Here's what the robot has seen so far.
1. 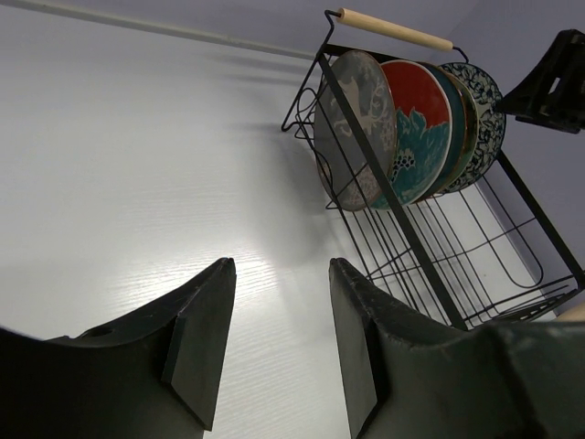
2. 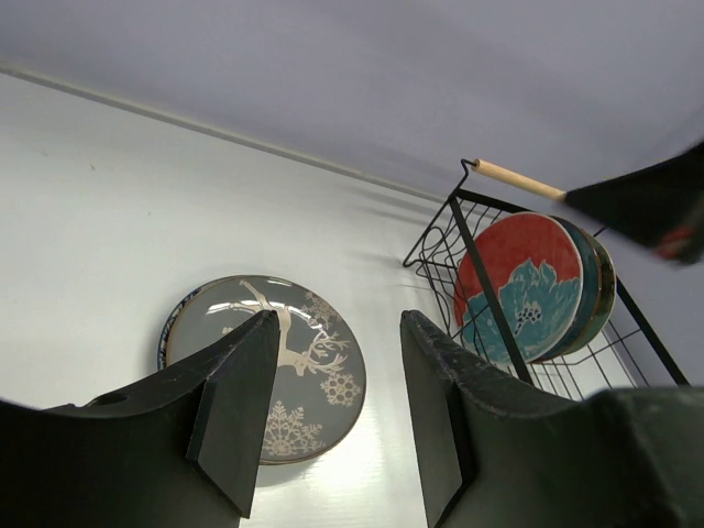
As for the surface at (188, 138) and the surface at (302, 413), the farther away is the surface at (188, 138).
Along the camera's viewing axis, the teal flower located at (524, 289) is 56.4 centimetres out.
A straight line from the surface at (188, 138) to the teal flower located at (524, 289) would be 52.3 centimetres long.
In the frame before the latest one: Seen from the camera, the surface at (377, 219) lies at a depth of 59.1 centimetres.
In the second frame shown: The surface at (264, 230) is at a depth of 58.9 centimetres.
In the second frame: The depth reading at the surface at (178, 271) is 48.2 centimetres.
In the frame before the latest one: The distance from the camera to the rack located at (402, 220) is 38.2 centimetres.
